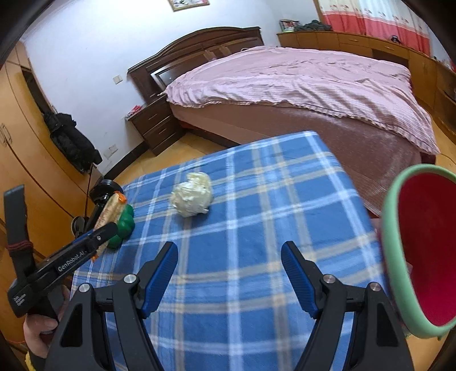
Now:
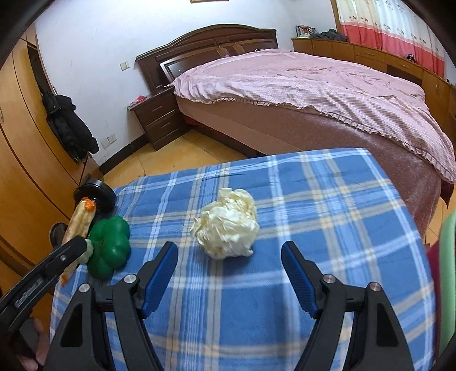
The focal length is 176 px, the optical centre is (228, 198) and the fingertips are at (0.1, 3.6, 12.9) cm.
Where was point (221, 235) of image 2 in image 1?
[183, 197]
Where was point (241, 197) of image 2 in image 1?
[198, 176]
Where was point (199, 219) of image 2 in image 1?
[174, 193]
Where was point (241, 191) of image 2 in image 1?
[200, 173]
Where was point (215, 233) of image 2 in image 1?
[180, 197]
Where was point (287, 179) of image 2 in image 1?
[239, 163]
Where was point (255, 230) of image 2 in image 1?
[206, 194]
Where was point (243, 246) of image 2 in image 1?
[199, 205]
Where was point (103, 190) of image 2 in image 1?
[113, 187]
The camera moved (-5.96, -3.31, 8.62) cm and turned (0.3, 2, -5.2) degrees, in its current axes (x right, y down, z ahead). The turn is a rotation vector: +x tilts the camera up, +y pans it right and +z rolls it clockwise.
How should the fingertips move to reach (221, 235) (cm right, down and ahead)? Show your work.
In image 1: (183, 197)
Lens distortion: small
Corrected for the turn = (183, 197) rotated by (-0.3, -2, 5.2) degrees = (177, 194)
Parallax in x = 177 - 221 = -44 px
Pixels from centre = 177 - 228 = -51 px
Depth = (focal length * move right - pixels from centre * move ahead) / parallax = (176 * (-5.96) - (-51) * 8.62) / (-44) = (-1048.96 - (-439.62)) / (-44) = -609.34 / (-44) = 13.8 cm
Right of the camera = (x - centre x) * depth / focal length = (221 - 228) * 13.8 / 176 = -0.5 cm
Down from the camera = (y - centre y) * depth / focal length = (235 - 198) * 13.8 / 176 = 2.9 cm
Offset = (right, down, depth) - fingertips = (-0.5, 2.9, 13.8) - (0.1, 3.6, 12.9) = (-0.6, -0.7, 0.9) cm
Between the fingers? maybe
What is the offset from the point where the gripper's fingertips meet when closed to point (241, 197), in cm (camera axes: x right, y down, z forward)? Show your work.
In image 1: (198, 176)
Lens distortion: small
Corrected for the turn = (198, 176) rotated by (-0.3, -2, 5.2) degrees = (194, 174)
Parallax in x = 194 - 241 = -47 px
Pixels from centre = 194 - 228 = -34 px
Depth = (focal length * move right - pixels from centre * move ahead) / parallax = (176 * (-5.96) - (-34) * 8.62) / (-47) = (-1048.96 - (-293.08)) / (-47) = -755.88 / (-47) = 16.1 cm
Right of the camera = (x - centre x) * depth / focal length = (241 - 228) * 16.1 / 176 = 1.2 cm
Down from the camera = (y - centre y) * depth / focal length = (197 - 198) * 16.1 / 176 = -0.1 cm
Offset = (right, down, depth) - fingertips = (1.2, -0.1, 16.1) - (0.1, 3.6, 12.9) = (1.1, -3.7, 3.2) cm
Between the fingers? no
